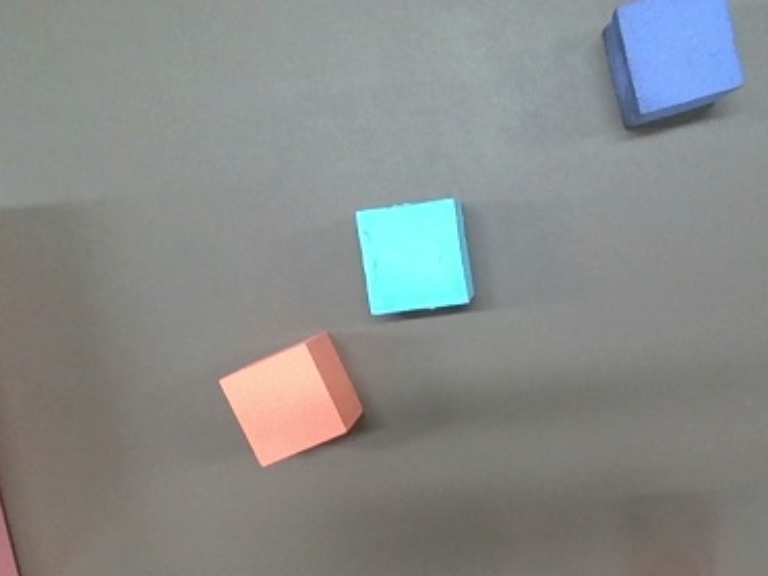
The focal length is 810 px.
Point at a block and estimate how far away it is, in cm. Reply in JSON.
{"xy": [292, 398], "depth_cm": 48.3}
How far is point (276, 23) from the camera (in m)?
0.493
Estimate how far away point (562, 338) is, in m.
0.530
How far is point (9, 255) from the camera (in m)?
0.531
